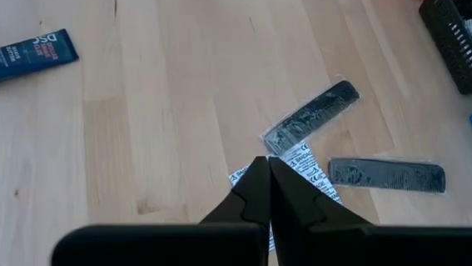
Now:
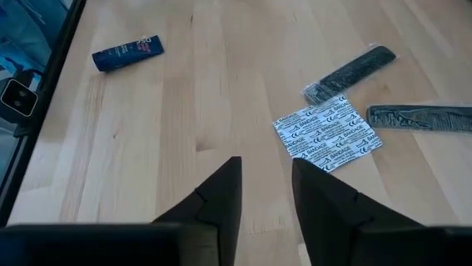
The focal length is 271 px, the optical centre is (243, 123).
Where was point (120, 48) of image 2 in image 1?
[6, 53]
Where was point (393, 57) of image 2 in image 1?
[356, 96]
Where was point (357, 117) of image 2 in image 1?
[319, 171]
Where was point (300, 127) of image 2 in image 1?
hidden
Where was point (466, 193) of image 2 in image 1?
hidden
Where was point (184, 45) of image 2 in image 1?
[108, 49]
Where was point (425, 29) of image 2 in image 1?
[388, 62]
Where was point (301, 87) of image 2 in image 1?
[261, 129]
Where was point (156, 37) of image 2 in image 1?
[63, 32]
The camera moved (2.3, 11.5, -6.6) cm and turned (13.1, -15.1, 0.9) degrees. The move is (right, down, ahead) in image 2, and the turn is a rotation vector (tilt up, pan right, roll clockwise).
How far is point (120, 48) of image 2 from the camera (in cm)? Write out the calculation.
Same point in image 1: (6, 53)
Lens distortion: small
With the camera's turn undone = (6, 53) rotated by (-13.1, 15.1, -0.9) degrees = (114, 125)
Shift in y = 125 - 48 = 77 px
Pixels from centre = 125 - 123 = 2 px
Depth = (focal length · move down - pixels from centre · move ahead) / shift = (271 · 11.5 - 2 · (-6.6)) / 77 = (3116.5 - (-13.2)) / 77 = 3129.7 / 77 = 40.6 cm
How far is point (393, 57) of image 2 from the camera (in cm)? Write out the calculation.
Same point in image 1: (356, 96)
Lens distortion: small
With the camera's turn undone = (356, 96) rotated by (-13.1, 15.1, -0.9) degrees = (453, 157)
Shift in y = 157 - 57 = 100 px
Pixels from centre = 157 - 123 = 34 px
Depth = (focal length · move down - pixels from centre · move ahead) / shift = (271 · 11.5 - 34 · (-6.6)) / 100 = (3116.5 - (-224.4)) / 100 = 3340.9 / 100 = 33.4 cm
